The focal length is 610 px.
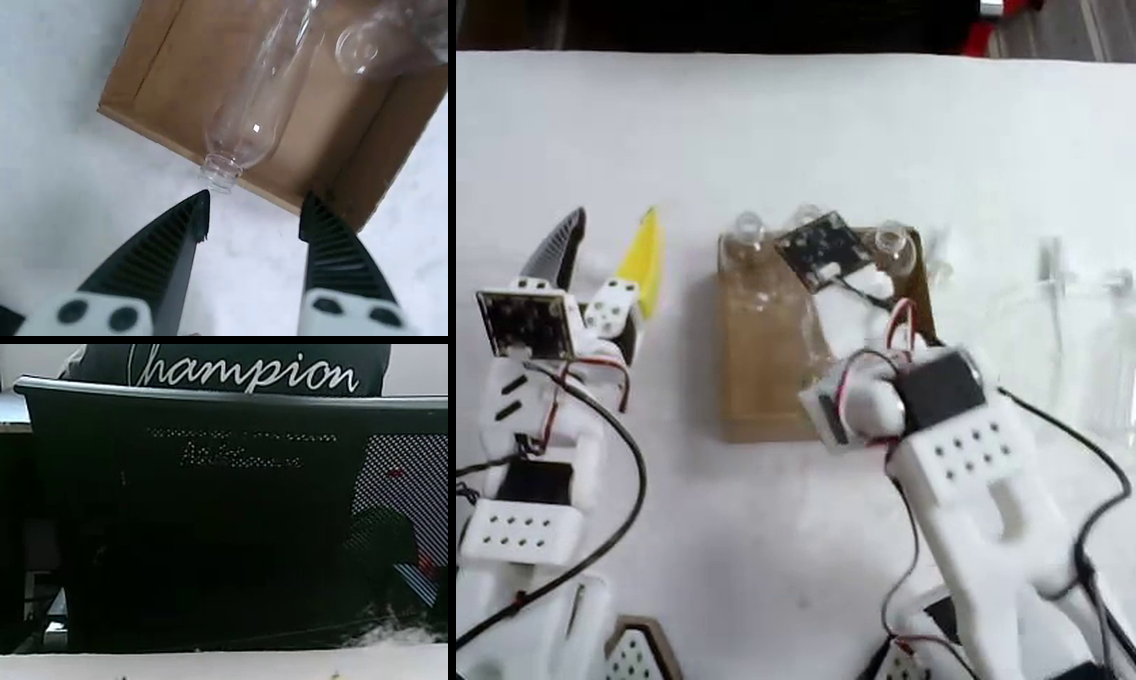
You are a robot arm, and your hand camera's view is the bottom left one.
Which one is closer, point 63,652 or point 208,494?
point 208,494

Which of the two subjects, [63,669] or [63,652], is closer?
[63,669]

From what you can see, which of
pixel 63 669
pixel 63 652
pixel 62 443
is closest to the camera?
pixel 63 669

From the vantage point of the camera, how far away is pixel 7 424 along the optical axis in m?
1.424

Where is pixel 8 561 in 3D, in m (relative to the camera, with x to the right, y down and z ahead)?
(-0.649, 0.148, 1.802)

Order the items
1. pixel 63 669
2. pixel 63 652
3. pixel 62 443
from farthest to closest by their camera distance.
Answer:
pixel 63 652
pixel 62 443
pixel 63 669

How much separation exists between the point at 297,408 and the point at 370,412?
0.181ft

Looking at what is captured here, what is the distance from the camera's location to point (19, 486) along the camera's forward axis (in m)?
1.888

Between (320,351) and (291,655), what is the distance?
45.0 cm

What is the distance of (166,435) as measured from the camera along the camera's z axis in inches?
19.60

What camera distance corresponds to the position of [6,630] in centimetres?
172.1

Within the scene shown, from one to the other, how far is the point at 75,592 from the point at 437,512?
373mm

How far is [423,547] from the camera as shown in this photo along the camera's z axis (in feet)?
2.072

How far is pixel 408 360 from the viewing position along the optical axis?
2039 millimetres

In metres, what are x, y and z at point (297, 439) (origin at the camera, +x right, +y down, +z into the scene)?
(0.059, -0.058, 0.507)

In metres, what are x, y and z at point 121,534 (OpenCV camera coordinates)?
(-0.099, 0.021, 0.583)

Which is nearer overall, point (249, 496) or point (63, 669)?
point (63, 669)

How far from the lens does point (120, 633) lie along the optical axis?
2.153ft

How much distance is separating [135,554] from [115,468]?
104mm

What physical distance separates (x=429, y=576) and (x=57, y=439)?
40.7 centimetres

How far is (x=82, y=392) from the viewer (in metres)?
0.471

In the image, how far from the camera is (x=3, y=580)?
1741 mm

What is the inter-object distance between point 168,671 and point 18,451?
157.3 centimetres
